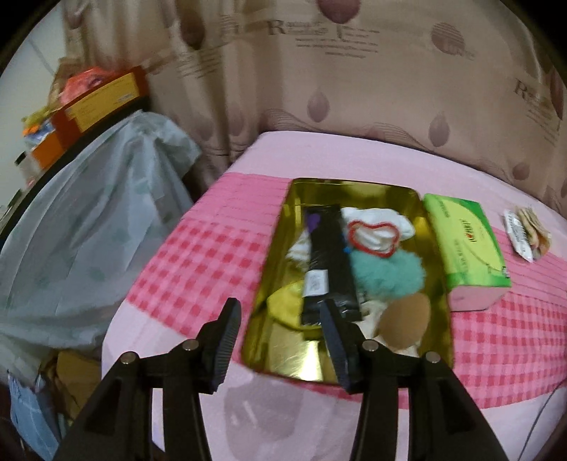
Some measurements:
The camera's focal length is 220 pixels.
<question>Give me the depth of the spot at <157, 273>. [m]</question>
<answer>0.268 m or so.</answer>
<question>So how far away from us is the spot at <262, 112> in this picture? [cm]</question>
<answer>Estimated at 50.7 cm.</answer>
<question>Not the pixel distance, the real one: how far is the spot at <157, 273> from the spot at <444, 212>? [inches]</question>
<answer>Straight line: 14.7 in.</answer>
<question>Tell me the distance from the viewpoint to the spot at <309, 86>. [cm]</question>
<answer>Roughly 39.4 cm from the viewpoint.</answer>
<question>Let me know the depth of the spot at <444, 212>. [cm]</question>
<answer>It's 19.6 cm away.</answer>
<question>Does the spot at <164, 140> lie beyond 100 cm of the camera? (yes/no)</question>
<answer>no</answer>
